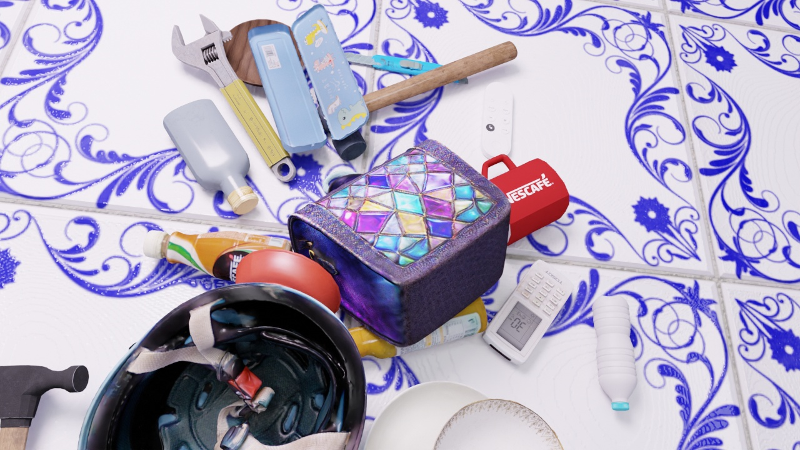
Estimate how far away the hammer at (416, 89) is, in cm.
83.0
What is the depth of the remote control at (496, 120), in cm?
84.6
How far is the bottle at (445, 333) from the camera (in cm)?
67.4
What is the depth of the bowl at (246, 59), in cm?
82.4
